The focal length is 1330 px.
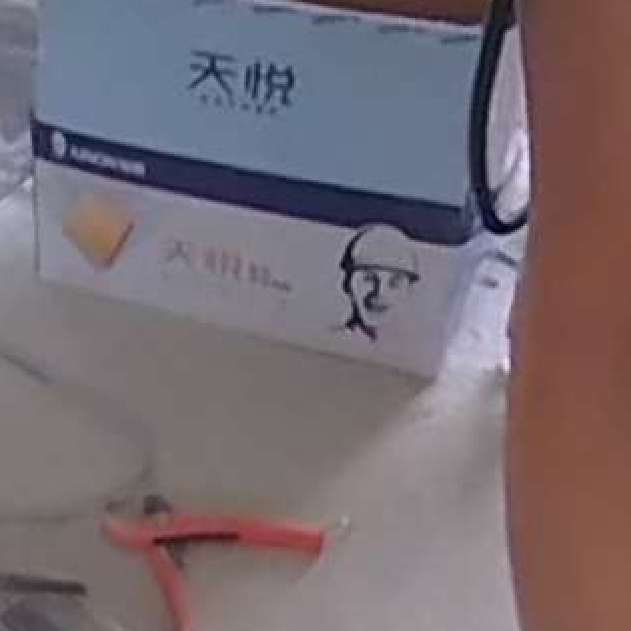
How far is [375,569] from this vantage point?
124.4 cm

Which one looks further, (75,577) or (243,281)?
(243,281)

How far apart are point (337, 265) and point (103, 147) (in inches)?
11.79

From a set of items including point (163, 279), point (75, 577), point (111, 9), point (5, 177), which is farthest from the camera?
point (5, 177)

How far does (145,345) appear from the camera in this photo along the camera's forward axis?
153.6cm

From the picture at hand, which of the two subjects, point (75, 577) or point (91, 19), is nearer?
point (75, 577)

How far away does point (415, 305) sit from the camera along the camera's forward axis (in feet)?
5.061

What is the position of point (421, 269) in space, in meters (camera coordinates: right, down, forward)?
(0.118, -0.051, 1.515)

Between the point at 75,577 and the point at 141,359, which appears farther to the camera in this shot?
the point at 141,359

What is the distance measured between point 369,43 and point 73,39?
0.325 m

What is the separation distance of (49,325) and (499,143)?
1.842 feet

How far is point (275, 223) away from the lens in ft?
4.995

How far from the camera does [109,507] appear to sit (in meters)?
1.289

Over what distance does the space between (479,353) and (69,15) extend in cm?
61.3

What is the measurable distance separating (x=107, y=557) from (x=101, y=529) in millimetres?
45

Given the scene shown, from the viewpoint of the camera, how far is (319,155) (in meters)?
1.482

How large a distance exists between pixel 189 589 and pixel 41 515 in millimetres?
174

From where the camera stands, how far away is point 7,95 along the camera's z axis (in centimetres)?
174.0

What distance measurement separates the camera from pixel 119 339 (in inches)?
61.06

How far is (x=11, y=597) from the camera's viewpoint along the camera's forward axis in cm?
113.6

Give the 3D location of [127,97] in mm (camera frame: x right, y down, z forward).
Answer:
(-207, -240, 1478)

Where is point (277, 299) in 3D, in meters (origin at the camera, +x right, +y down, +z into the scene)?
(-0.044, -0.019, 1.559)

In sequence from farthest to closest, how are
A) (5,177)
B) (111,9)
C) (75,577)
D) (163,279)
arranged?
(5,177) > (163,279) > (111,9) > (75,577)
